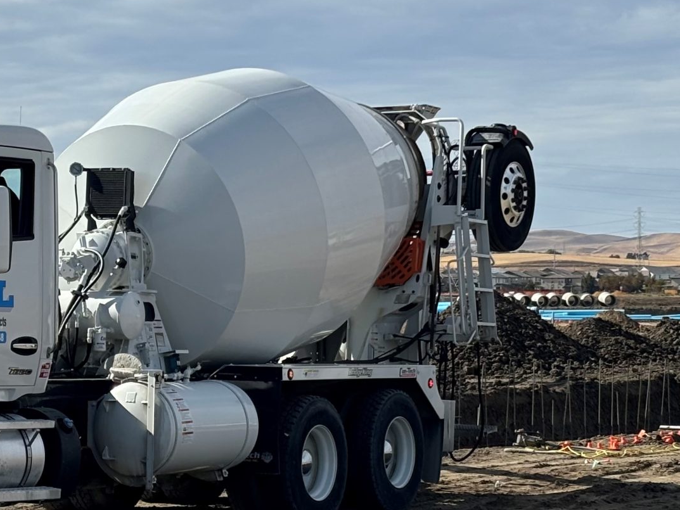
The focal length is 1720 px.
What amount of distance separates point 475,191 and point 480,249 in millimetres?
650

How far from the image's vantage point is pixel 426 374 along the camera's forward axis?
1772 centimetres

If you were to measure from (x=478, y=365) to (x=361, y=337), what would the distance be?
4005 mm

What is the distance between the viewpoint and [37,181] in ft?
42.6

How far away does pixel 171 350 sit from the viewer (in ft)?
49.2

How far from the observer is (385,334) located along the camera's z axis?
1816 cm

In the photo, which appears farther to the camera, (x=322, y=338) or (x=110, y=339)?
(x=322, y=338)

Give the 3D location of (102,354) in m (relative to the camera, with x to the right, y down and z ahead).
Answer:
(-2.01, 0.84, 14.46)

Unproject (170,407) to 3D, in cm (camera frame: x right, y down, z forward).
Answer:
(-140, 125, 1407)

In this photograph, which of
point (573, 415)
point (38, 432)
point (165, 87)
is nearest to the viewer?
point (38, 432)

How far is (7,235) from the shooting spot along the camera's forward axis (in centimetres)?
1209

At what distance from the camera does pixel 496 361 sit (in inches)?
1397

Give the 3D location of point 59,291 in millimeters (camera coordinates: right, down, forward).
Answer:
(-2331, 296, 14143)

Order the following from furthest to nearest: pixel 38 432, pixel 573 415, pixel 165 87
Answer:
1. pixel 573 415
2. pixel 165 87
3. pixel 38 432

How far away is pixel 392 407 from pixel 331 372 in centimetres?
118

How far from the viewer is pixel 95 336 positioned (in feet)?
47.3

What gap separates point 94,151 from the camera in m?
15.2

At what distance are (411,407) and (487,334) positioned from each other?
1.84m

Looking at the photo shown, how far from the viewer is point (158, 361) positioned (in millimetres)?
14587

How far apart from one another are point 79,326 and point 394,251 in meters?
4.35

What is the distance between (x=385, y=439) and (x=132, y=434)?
12.5 feet

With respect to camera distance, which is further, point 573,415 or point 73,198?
point 573,415

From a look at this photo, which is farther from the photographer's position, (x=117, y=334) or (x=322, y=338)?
(x=322, y=338)
